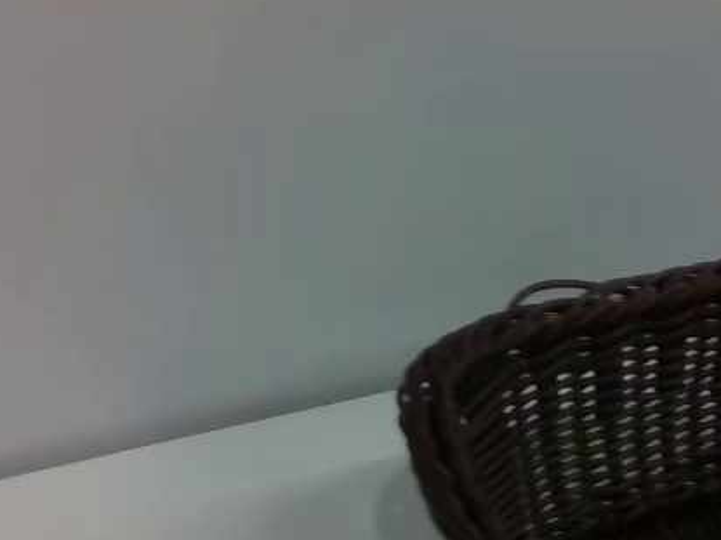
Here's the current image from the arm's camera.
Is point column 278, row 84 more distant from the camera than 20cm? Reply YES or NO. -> YES
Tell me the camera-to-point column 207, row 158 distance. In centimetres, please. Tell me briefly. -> Along the camera's viewing axis, point column 207, row 158 is 38.3cm out.
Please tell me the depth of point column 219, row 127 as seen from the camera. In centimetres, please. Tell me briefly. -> Point column 219, row 127 lies at roughly 37.7cm from the camera.
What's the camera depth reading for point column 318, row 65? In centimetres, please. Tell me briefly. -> The z-distance from the camera to point column 318, row 65 is 37.4cm.
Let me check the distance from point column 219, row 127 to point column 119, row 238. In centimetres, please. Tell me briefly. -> Point column 219, row 127 and point column 119, row 238 are 5.7cm apart.
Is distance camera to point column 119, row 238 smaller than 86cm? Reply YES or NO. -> YES
